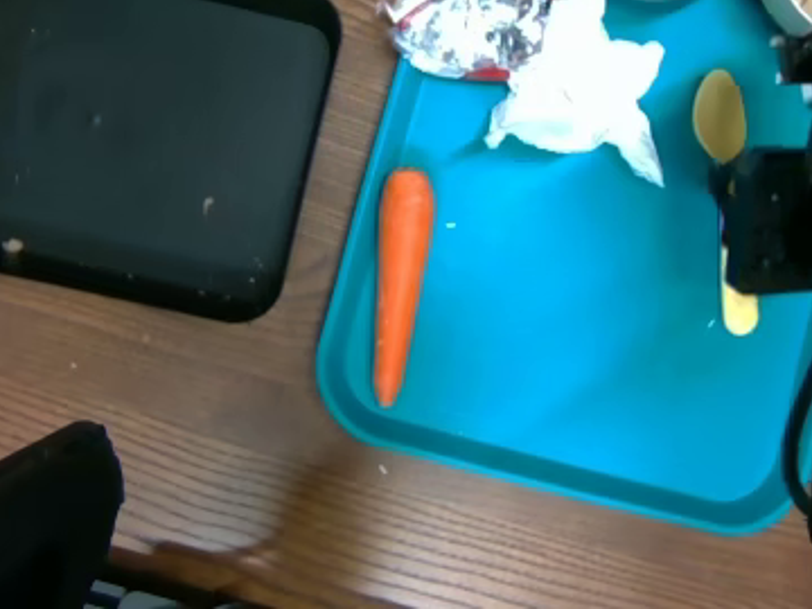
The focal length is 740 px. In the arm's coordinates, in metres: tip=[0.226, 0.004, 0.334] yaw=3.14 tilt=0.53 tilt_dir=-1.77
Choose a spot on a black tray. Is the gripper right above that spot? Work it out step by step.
Black tray: pixel (59, 91)
Going straight down, the gripper lands at: (399, 298)
Error right in the picture ≈ -0.196 m
Error up in the picture ≈ 0.118 m
Picture right, in the arm's axes = (cos(yaw), sin(yaw)) = (cos(3.14), sin(3.14)) = (-1.000, 0.002)
Picture up, in the arm's axes = (-sin(yaw), cos(yaw)) = (-0.002, -1.000)
Move = error right · picture right + error up · picture up = -0.196 · (-1.000, 0.002) + 0.118 · (-0.002, -1.000) = (0.196, -0.118) m
New position = tip + move = (0.226, 0.004) + (0.196, -0.118) = (0.422, -0.114) m
Distance to move = √(0.196² + (-0.118)²) = 0.229 m
Lined up (within 0.02 m)? 0.229 ≥ 0.02, so no
